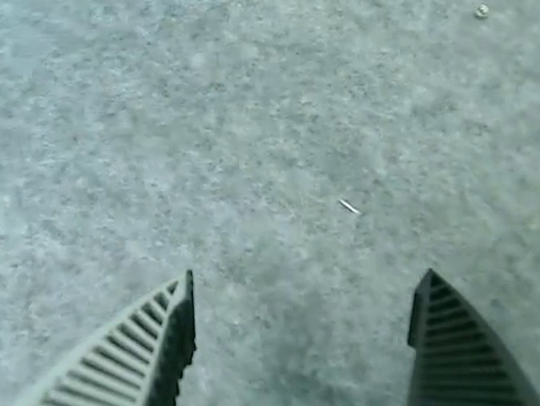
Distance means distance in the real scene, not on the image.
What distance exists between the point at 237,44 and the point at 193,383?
0.112 metres

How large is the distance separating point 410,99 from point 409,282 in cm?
6.1

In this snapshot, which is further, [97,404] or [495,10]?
[495,10]

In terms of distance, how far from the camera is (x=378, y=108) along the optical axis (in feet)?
0.568

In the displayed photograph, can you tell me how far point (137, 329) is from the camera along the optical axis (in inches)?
3.96

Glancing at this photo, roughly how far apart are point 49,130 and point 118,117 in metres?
0.023

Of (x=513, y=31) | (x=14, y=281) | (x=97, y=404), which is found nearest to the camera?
(x=97, y=404)

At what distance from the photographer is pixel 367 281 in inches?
6.22

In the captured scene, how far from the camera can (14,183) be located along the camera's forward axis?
166 millimetres

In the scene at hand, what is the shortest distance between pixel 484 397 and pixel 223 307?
0.085m

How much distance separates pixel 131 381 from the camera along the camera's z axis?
8.8 cm

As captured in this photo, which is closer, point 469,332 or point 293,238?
point 469,332

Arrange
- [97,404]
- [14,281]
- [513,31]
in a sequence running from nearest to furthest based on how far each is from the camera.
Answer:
[97,404] < [14,281] < [513,31]

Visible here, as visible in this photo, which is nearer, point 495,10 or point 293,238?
point 293,238

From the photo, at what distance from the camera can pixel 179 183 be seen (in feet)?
0.548

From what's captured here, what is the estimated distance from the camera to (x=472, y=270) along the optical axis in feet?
0.530

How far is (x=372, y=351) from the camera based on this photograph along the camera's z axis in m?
0.155

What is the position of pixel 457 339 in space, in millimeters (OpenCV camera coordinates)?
(35, 26, 100)

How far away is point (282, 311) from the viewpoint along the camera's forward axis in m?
0.155

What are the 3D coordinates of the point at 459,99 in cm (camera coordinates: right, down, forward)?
(6.3, -3.5, 17.6)

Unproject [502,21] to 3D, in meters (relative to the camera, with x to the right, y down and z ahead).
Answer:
(0.080, -0.063, 0.183)

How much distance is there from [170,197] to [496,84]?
4.55 inches

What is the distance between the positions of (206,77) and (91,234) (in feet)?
0.211
